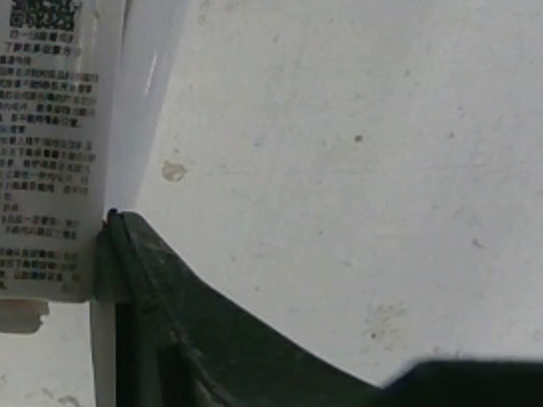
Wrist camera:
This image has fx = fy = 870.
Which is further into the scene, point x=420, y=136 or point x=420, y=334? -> Point x=420, y=334
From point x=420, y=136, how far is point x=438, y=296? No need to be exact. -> 0.05 m
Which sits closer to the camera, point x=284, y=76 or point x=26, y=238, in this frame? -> Point x=26, y=238
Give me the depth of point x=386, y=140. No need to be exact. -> 0.19 m
